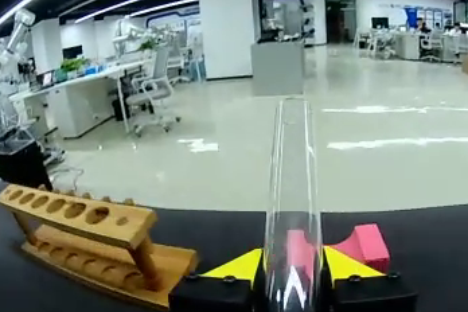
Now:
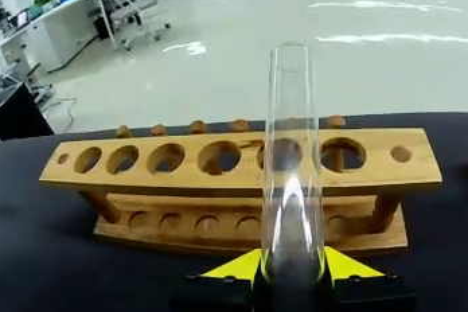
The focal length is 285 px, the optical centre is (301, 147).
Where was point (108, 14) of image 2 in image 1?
[124, 97]
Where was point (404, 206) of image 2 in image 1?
hidden
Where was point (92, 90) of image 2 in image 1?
[100, 166]
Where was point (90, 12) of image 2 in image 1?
[110, 91]
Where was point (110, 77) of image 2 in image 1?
[119, 157]
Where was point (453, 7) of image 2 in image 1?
[456, 106]
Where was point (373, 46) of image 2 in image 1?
[368, 152]
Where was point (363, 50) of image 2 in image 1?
[358, 156]
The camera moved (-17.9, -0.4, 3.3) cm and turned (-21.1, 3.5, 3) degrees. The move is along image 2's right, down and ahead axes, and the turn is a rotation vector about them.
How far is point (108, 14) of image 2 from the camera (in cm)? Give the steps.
Match in image 1: (124, 97)
Lens distortion: too large to triangulate
Depth by eye ≈ 237.1 cm
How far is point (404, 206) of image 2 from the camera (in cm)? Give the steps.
Match in image 1: hidden, so can't triangulate
Depth by eye ≈ 20.4 cm
